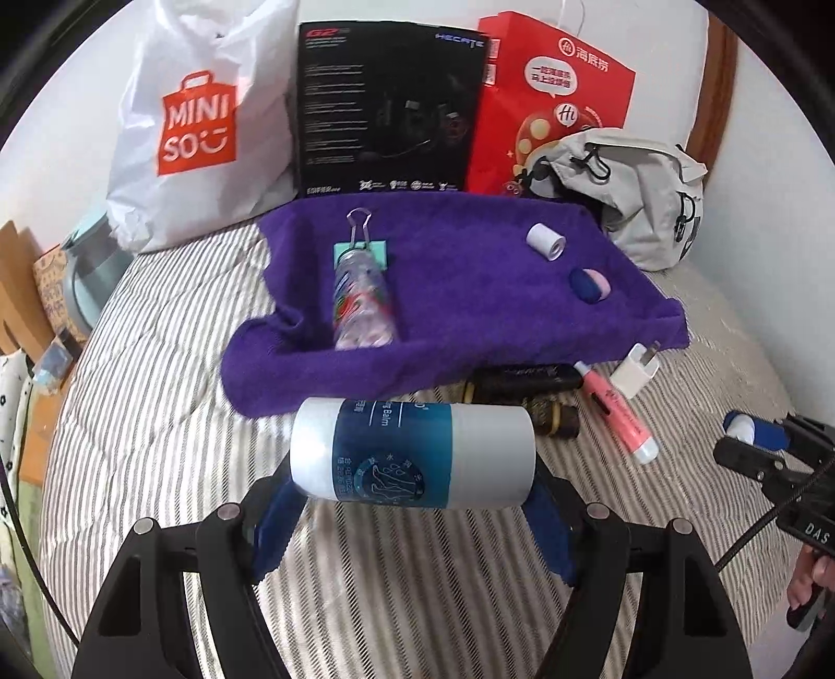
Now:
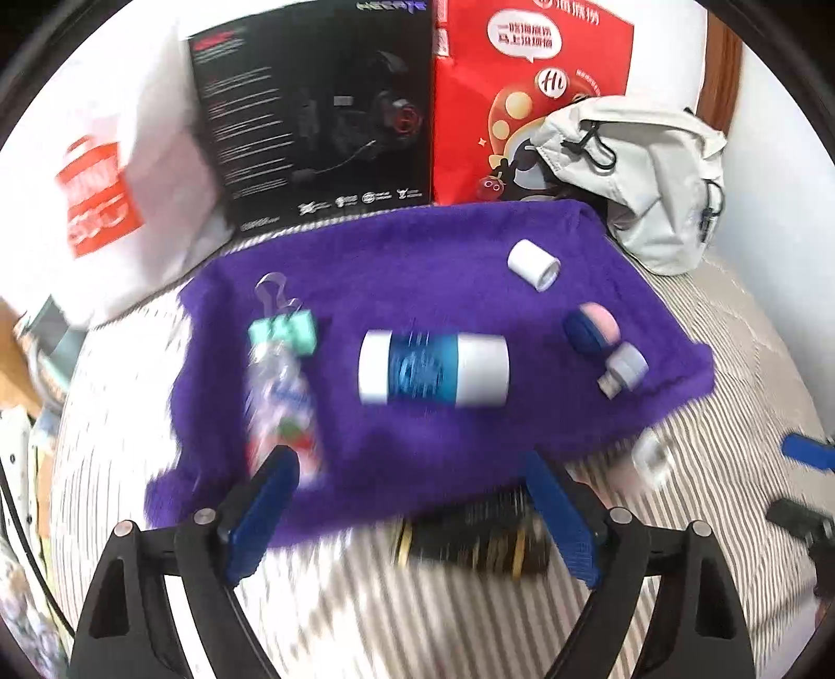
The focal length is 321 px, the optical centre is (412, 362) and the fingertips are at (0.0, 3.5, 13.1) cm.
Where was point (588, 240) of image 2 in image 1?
[586, 231]
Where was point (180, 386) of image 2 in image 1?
[276, 266]
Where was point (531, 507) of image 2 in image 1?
[565, 381]
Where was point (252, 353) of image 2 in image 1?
[341, 256]
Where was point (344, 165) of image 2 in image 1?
[403, 154]
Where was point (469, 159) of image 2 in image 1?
[498, 165]
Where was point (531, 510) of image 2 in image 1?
[565, 384]
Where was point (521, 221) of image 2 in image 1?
[537, 211]
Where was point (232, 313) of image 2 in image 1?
[313, 236]
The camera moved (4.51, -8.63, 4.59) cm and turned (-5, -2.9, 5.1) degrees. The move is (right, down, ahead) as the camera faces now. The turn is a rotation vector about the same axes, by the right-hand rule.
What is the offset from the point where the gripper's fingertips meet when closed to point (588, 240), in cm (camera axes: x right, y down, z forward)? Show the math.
In image 1: (586, 231)
Lens distortion: too large to triangulate
Depth by eye ~ 23.7 cm
Right of the camera ~ 15.6 cm
Down from the camera ~ -10.8 cm
From the fingertips = (right, down, depth) - fingertips = (15.6, -10.8, 23.7) - (0.0, 3.5, 13.1) = (15.6, -14.3, 10.6) cm
If I closed now, would that point be between the fingertips? no
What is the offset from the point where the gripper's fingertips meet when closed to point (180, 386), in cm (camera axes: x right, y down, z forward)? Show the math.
In image 1: (276, 266)
Lens distortion: too large to triangulate
Depth by eye ~ 14.9 cm
Right of the camera ~ -13.3 cm
Down from the camera ~ 1.4 cm
From the fingertips = (right, down, depth) - fingertips = (-13.3, 1.4, 14.9) - (0.0, 3.5, 13.1) = (-13.3, -2.1, 1.8) cm
If I closed now, would that point be between the fingertips? no
